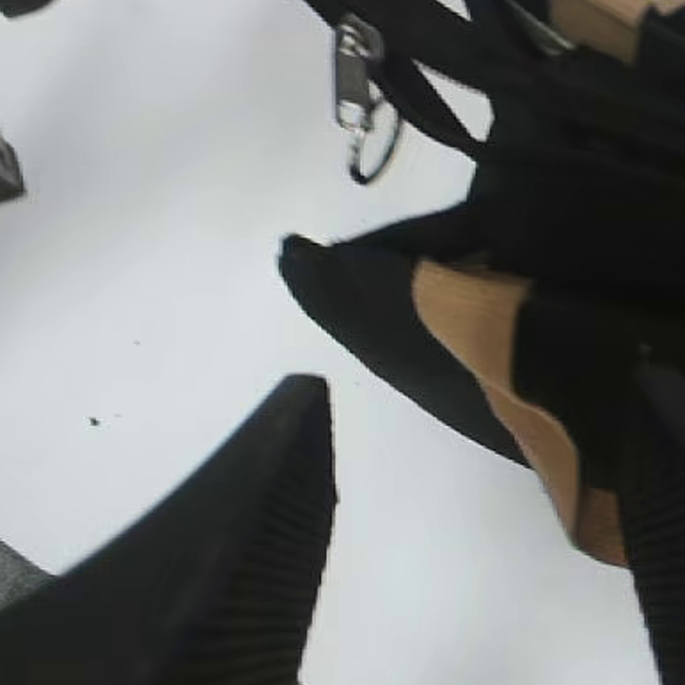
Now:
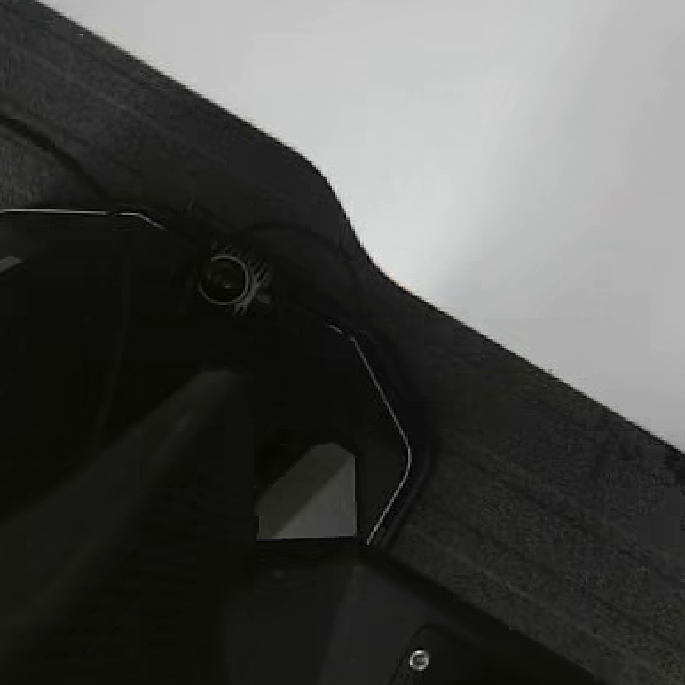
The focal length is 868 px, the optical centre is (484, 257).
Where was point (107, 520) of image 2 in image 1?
on the gripper
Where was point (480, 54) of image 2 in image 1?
out of view
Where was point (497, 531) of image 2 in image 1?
out of view
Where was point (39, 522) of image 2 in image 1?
on the gripper
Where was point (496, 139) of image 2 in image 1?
out of view
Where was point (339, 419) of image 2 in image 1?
out of view
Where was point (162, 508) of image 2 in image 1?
on the gripper
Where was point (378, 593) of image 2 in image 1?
out of view
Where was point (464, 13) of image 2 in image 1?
out of view
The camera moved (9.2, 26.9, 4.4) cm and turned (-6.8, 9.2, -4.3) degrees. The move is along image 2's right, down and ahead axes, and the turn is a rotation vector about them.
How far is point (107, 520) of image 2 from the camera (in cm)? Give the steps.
In image 1: it moves with the camera, so can't triangulate
Estimated depth ≈ 8.2 cm
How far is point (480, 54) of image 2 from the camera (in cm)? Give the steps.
In image 1: out of view, so can't triangulate
Estimated depth ≈ 32.9 cm
